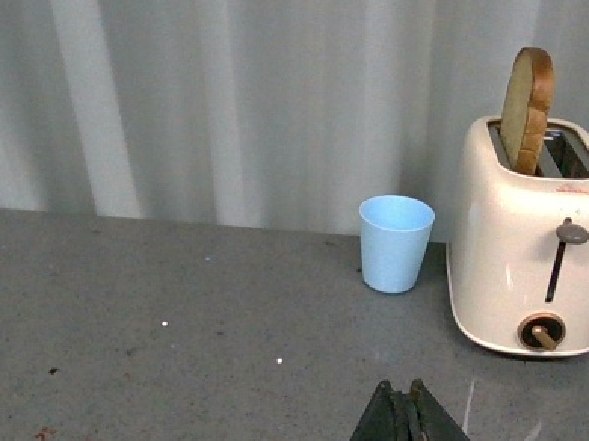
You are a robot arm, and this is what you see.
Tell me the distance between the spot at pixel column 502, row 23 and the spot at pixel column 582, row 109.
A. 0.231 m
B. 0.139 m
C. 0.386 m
B. 0.139 m
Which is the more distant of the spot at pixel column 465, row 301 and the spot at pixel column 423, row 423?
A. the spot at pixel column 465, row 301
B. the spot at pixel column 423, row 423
A. the spot at pixel column 465, row 301
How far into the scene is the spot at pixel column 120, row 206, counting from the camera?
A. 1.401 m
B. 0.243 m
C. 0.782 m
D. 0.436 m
C. 0.782 m
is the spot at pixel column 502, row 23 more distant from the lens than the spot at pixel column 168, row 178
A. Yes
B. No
B. No
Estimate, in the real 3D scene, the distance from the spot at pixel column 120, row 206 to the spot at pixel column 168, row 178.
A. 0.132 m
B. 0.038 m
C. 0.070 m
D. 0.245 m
C. 0.070 m
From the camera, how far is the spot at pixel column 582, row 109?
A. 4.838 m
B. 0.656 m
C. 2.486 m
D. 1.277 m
B. 0.656 m
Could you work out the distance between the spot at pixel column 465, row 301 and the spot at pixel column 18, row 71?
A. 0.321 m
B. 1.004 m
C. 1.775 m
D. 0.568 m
D. 0.568 m
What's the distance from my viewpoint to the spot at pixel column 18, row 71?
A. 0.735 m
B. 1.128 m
A. 0.735 m
